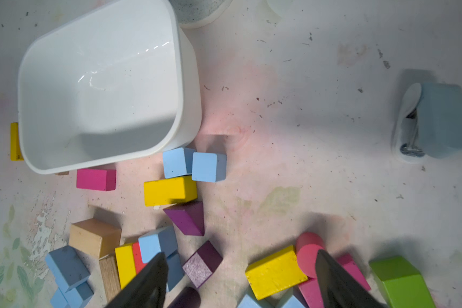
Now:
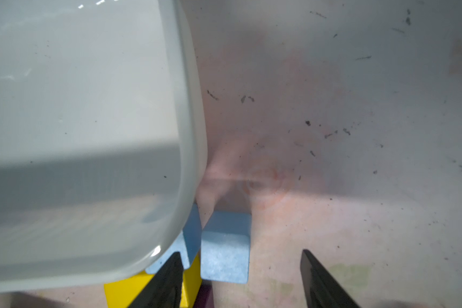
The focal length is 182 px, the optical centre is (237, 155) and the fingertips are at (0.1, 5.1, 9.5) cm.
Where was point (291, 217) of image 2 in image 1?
[249, 156]
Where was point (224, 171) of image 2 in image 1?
[211, 129]
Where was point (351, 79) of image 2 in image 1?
[281, 72]
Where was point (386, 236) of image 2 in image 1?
[309, 166]
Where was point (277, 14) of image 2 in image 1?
[241, 43]
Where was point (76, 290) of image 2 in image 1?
[128, 205]
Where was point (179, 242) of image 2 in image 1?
[181, 157]
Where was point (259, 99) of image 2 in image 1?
[231, 88]
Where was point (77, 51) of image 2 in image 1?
[142, 72]
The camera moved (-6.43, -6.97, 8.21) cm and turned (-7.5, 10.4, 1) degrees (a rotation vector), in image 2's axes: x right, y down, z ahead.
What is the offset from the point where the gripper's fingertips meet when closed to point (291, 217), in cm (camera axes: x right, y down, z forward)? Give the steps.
Same point in image 1: (249, 156)
Lens distortion: small
With the camera's turn undone = (249, 156) rotated by (7.5, -10.4, -1) degrees = (216, 132)
Shift in y = 132 − 217 = -85 px
Pixels from centre = 132 − 155 = -23 px
Depth = (focal length × move down − pixels from centre × move ahead) / shift = (182 × (-6.97) − (-23) × 8.21) / (-85) = (-1268.54 − (-188.83)) / (-85) = -1079.71 / (-85) = 12.7 cm
Right of the camera ≈ 3.8 cm
Down from the camera ≈ 4.0 cm
From the fingertips = (right, down, depth) − fingertips = (3.8, 4.0, 12.7) − (0.1, 5.1, 9.5) = (3.7, -1.1, 3.2) cm
Between the fingers? no
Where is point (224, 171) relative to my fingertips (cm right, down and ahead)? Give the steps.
Same point in image 1: (211, 129)
Lens distortion: small
With the camera's turn undone = (211, 129) rotated by (7.5, -10.4, -1) degrees = (174, 103)
Shift in y = 103 − 171 = -68 px
Pixels from centre = 103 − 155 = -52 px
Depth = (focal length × move down − pixels from centre × move ahead) / shift = (182 × (-6.97) − (-52) × 8.21) / (-68) = (-1268.54 − (-426.92)) / (-68) = -841.62 / (-68) = 12.4 cm
Right of the camera = (x − centre x) × depth / focal length = (224 − 237) × 12.4 / 182 = -0.9 cm
Down from the camera = (y − centre y) × depth / focal length = (171 − 155) × 12.4 / 182 = 1.1 cm
From the fingertips = (right, down, depth) − fingertips = (-0.9, 1.1, 12.4) − (0.1, 5.1, 9.5) = (-1.0, -4.0, 2.9) cm
Between the fingers? no
